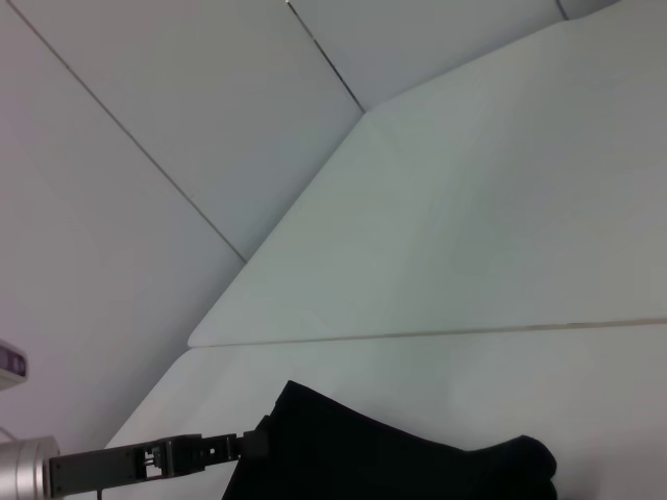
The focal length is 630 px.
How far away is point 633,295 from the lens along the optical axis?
0.437 m

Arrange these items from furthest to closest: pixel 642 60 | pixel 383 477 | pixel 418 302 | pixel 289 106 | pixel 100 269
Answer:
pixel 289 106
pixel 100 269
pixel 642 60
pixel 418 302
pixel 383 477

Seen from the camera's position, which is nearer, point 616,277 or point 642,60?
point 616,277

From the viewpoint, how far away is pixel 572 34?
0.859 m

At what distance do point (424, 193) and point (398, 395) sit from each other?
32.6 centimetres

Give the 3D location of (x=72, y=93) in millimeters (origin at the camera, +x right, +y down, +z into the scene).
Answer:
(-361, -216, 862)

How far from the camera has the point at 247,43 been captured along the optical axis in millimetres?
1048

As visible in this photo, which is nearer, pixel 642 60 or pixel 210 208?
pixel 642 60

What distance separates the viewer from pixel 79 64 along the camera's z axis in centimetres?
87.1

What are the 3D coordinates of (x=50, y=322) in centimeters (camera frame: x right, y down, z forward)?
(-37.4, 9.0, 82.5)

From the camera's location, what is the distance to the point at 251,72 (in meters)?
1.050

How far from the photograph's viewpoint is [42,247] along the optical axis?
82.4cm

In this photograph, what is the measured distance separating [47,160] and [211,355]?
0.335 m

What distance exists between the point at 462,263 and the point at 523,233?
6.3cm

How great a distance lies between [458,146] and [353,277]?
0.237 metres

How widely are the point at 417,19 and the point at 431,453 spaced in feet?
2.544

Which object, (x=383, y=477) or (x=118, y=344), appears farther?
(x=118, y=344)

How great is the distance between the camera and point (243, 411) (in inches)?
25.43

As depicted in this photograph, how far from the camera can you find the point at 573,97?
2.362 ft

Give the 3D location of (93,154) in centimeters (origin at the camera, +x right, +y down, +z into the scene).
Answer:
(-33.8, -13.5, 87.5)

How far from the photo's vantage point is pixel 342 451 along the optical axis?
49.4cm

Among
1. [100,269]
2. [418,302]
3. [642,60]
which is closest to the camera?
[418,302]

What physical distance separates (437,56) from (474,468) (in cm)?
79.7
